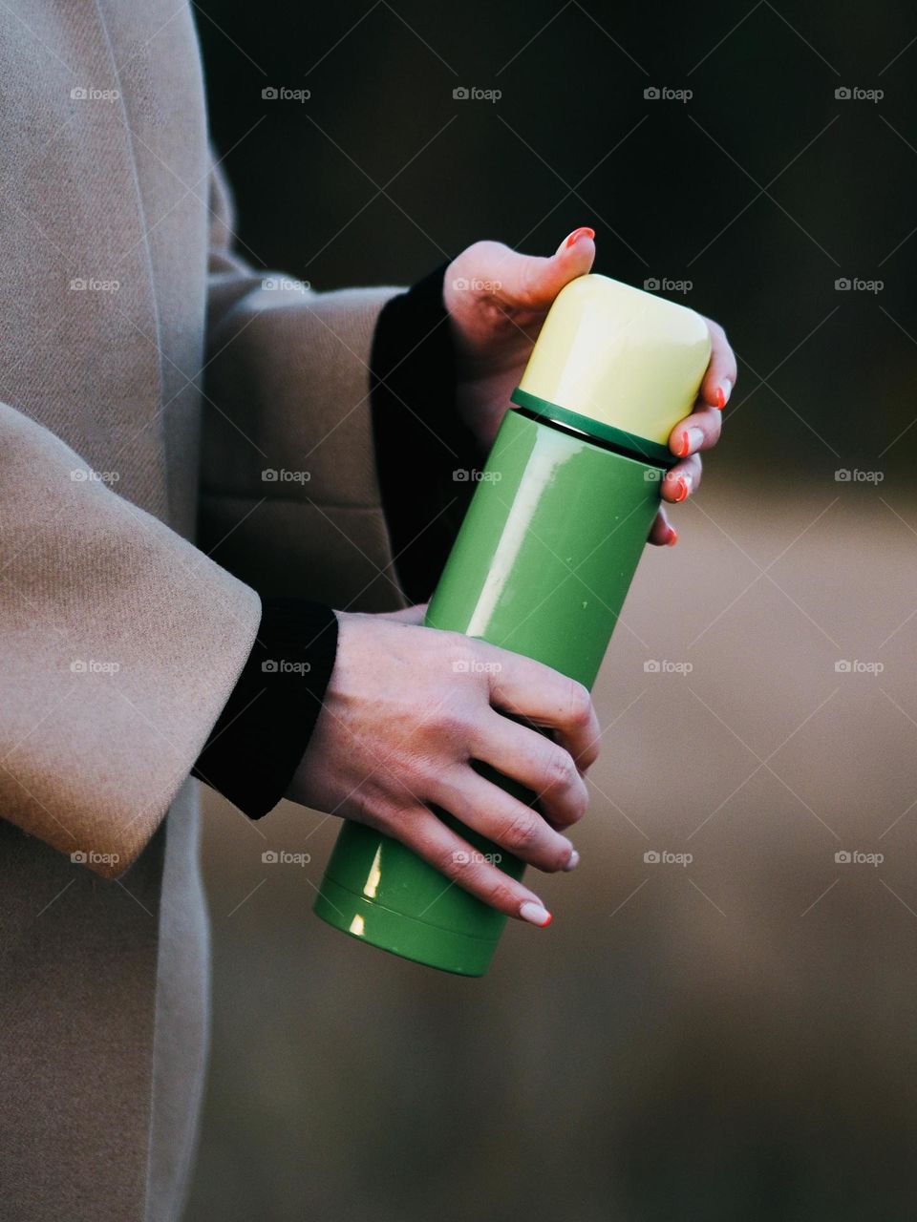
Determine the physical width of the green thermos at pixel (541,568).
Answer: My estimate is 62 mm.
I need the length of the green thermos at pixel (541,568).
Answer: Roughly 248 mm at its longest.
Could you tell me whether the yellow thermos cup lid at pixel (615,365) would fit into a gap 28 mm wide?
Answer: no
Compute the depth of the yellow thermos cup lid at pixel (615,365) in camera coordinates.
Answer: That's 613 mm.
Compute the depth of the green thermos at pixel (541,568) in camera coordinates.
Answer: I'd estimate 619 mm.
